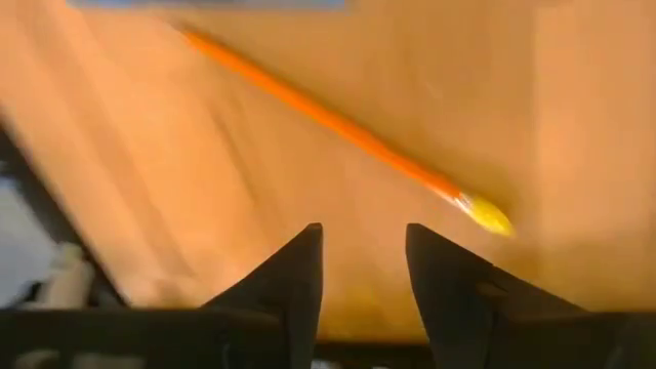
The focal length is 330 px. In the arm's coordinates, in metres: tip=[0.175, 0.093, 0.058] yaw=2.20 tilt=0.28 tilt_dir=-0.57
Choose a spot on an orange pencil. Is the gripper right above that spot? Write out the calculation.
Orange pencil: at (339, 128)
Going straight down, the gripper lands at: (382, 166)
Gap right in the picture ≈ -0.021 m
Gap up in the picture ≈ 0.018 m
Picture right, in the arm's axes = (cos(yaw), sin(yaw)) = (cos(2.20), sin(2.20)) = (-0.589, 0.808)
Picture up, in the arm's axes = (-sin(yaw), cos(yaw)) = (-0.808, -0.589)
Move = gap right · picture right + gap up · picture up = -0.021 · (-0.589, 0.808) + 0.018 · (-0.808, -0.589) = (-0.002, -0.028) m
Target = tip + move = (0.175, 0.093) + (-0.002, -0.028) = (0.173, 0.065) m
Length of the move = √((-0.002)² + (-0.028)²) = 0.028 m
Lined up (within 0.02 m)? 0.028 ≥ 0.02, so no
